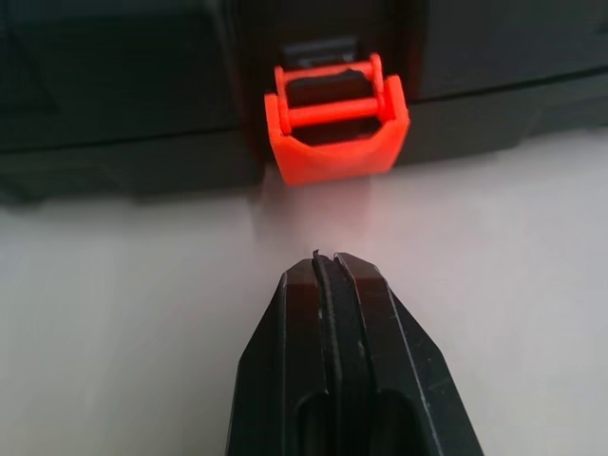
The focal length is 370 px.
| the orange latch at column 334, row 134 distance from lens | 8.2 centimetres. |
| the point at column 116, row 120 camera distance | 8.1 centimetres. |
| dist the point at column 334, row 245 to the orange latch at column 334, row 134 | 3.3 centimetres. |
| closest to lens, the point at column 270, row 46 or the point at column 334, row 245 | The point at column 270, row 46. |
